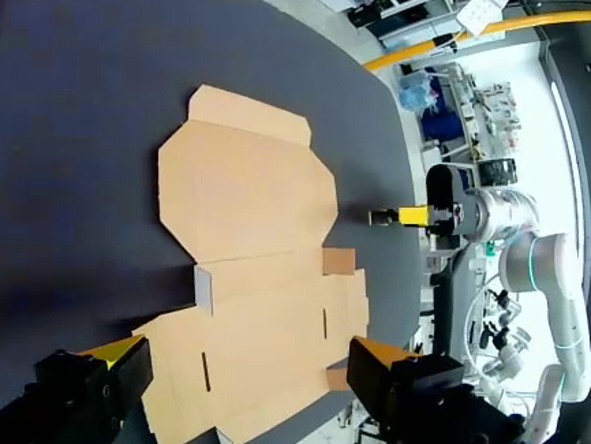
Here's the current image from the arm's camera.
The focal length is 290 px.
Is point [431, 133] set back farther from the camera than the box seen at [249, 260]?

yep

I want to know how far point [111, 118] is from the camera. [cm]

19.6

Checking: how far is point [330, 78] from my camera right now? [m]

0.480

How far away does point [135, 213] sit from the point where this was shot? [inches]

8.2

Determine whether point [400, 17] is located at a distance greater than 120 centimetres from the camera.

yep

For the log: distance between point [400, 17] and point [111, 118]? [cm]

398.3

